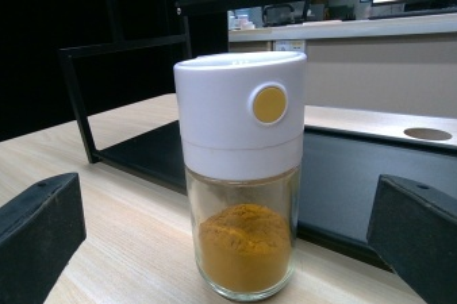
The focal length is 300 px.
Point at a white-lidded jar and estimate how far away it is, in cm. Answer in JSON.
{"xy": [239, 91], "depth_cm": 12.7}
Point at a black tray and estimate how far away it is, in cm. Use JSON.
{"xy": [348, 158], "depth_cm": 33.7}
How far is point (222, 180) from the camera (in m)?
0.148
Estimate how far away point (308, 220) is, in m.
0.240
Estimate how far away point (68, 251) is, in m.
0.086
